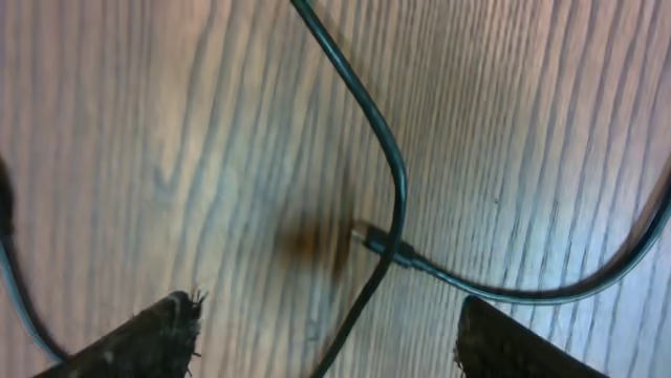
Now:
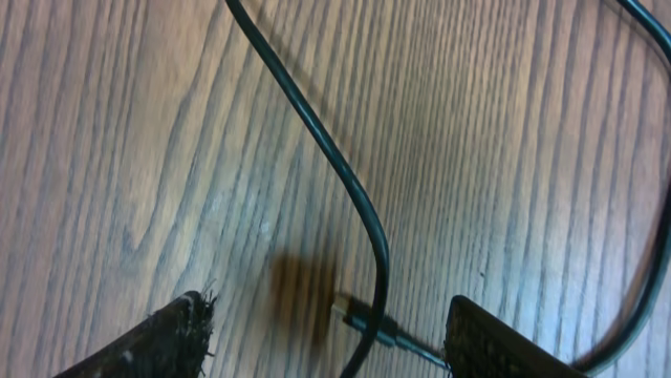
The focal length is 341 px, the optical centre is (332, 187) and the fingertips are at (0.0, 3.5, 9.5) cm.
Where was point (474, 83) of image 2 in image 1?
[495, 7]
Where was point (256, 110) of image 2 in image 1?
[273, 45]
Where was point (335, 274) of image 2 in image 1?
[354, 204]
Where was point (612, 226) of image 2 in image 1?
[630, 154]
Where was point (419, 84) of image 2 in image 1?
[438, 10]
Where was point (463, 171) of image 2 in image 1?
[481, 100]
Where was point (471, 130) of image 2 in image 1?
[490, 57]
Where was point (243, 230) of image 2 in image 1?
[266, 164]
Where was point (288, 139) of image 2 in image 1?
[306, 73]
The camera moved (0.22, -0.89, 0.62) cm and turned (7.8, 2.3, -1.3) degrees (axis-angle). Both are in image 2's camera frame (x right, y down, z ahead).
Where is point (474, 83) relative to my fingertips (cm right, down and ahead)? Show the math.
Same point in image 1: (495, 7)
Lens distortion: small
Without the rotation = (495, 7) rotated by (-7.8, -2.3, 1.3) degrees = (473, 68)
Disparity in y = 68 − 83 = -15 px
Pixels from centre = 68 − 187 = -119 px
Depth = (focal length × move down − pixels from centre × move ahead) ÷ disparity = (341 × (-0.89) − (-119) × 0.62) ÷ (-15) = (-303.49 − (-73.78)) ÷ (-15) = -229.71 ÷ (-15) = 15.3 cm
Right of the camera = (x − centre x) × depth ÷ focal length = (474 − 332) × 15.3 ÷ 341 = 6.4 cm
Down from the camera = (y − centre y) × depth ÷ focal length = (83 − 187) × 15.3 ÷ 341 = -4.7 cm
From the fingertips = (right, down, depth) − fingertips = (6.4, -4.7, 15.3) − (0.0, 3.5, 9.5) = (6.4, -8.2, 5.8) cm
Would the fingertips close on that exact spot? no
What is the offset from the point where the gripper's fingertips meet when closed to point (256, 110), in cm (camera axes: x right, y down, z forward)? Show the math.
Same point in image 1: (273, 45)
Lens distortion: small, but there's too little parallax to triangulate reliably
Depth by eye ≈ 15.1 cm
Right of the camera = (x − centre x) × depth ÷ focal length = (256 − 332) × 15.1 ÷ 341 = -3.4 cm
Down from the camera = (y − centre y) × depth ÷ focal length = (110 − 187) × 15.1 ÷ 341 = -3.4 cm
From the fingertips = (right, down, depth) − fingertips = (-3.4, -3.4, 15.1) − (0.0, 3.5, 9.5) = (-3.4, -6.9, 5.6) cm
Would the fingertips close on that exact spot? no
